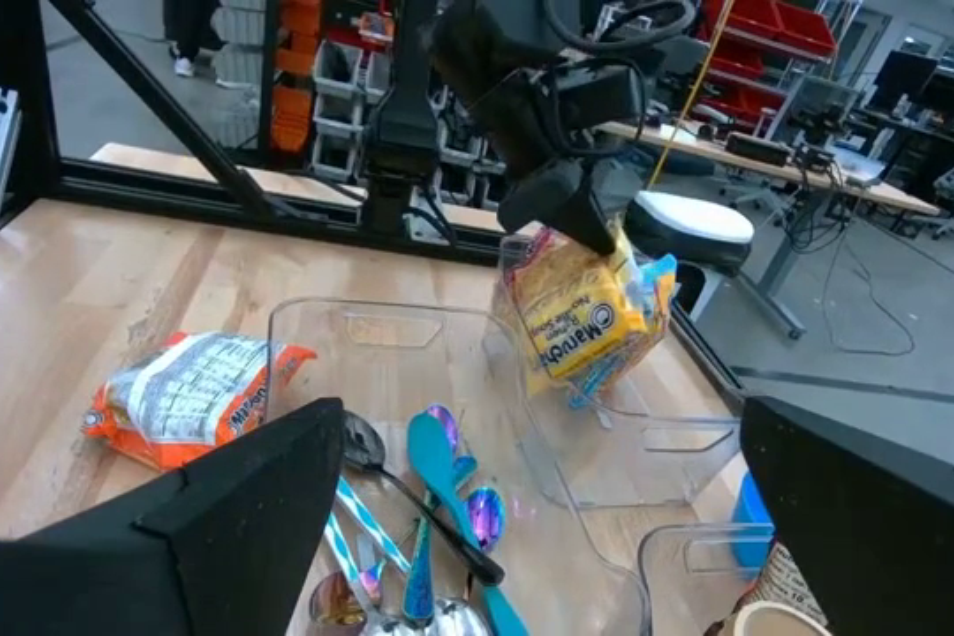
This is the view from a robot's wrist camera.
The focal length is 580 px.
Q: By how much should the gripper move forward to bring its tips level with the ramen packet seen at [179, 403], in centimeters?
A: Around 22 cm.
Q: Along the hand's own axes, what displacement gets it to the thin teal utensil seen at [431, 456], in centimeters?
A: Left by 5 cm, then down by 17 cm, then forward by 25 cm.
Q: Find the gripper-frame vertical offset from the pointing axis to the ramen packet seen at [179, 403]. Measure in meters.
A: Down by 0.12 m.
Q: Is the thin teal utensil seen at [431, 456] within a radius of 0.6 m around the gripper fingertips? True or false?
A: True.
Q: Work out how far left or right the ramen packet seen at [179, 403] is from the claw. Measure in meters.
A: Left by 0.20 m.
